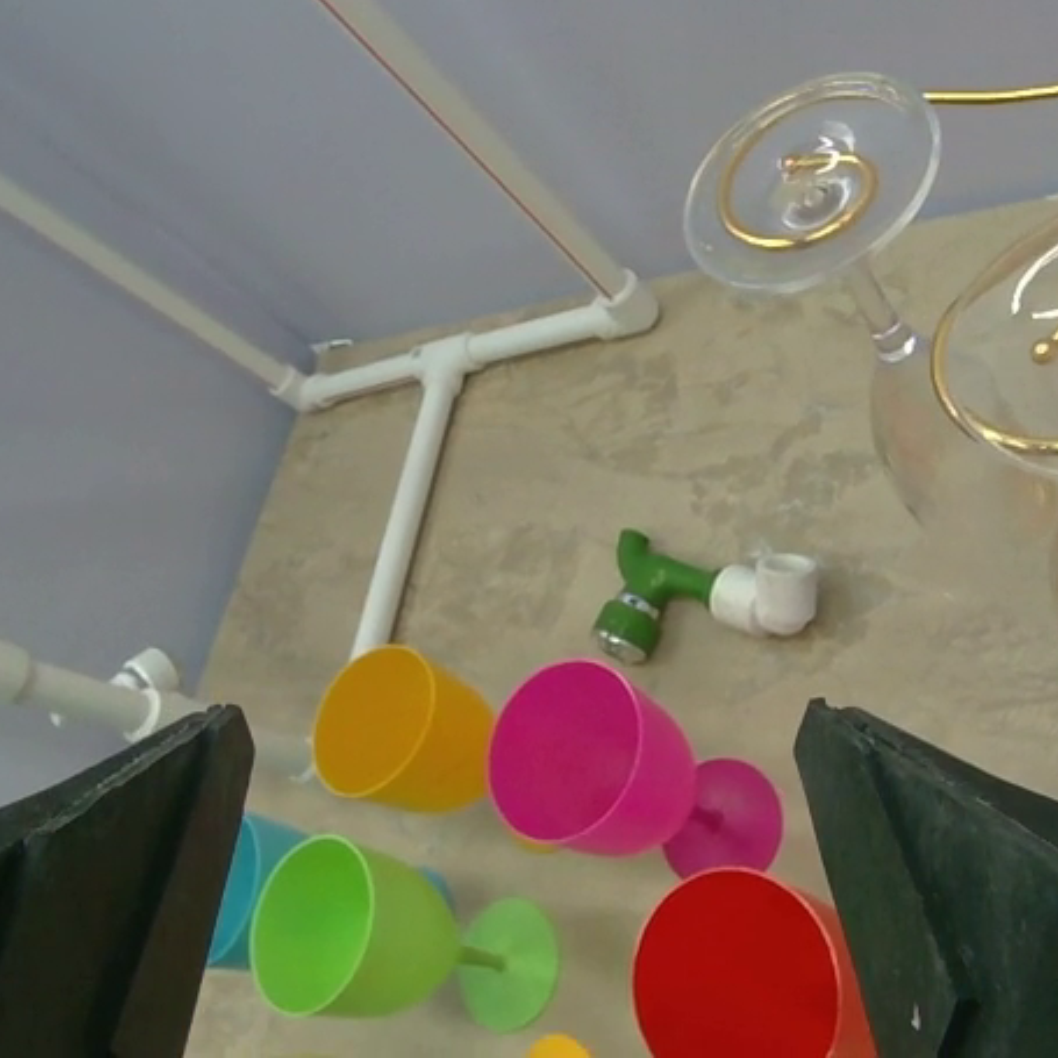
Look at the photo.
Because of the green cup seen at (333, 882), which side of the frame is the safe lane, left or right?
[a] left
[b] right
b
Suppose a coordinate system puts the red cup seen at (742, 975) at a lower x than the pink cup seen at (566, 749). Toward which image side, left or right, does x increase?
[a] right
[b] left
b
With x increasing to the right across the image, is the x-coordinate of the pink cup seen at (566, 749) less than that of the yellow cup seen at (387, 684)?
[a] no
[b] yes
a
Which is safer from a crop that removes the top part of the photo, the pink cup seen at (566, 749) or the red cup seen at (742, 975)?
[a] the red cup
[b] the pink cup
a
If some code reports x(the red cup seen at (742, 975)) > x(the green cup seen at (333, 882)) for this photo, which way across the image, right or left, does its x-axis run?
[a] right
[b] left
a
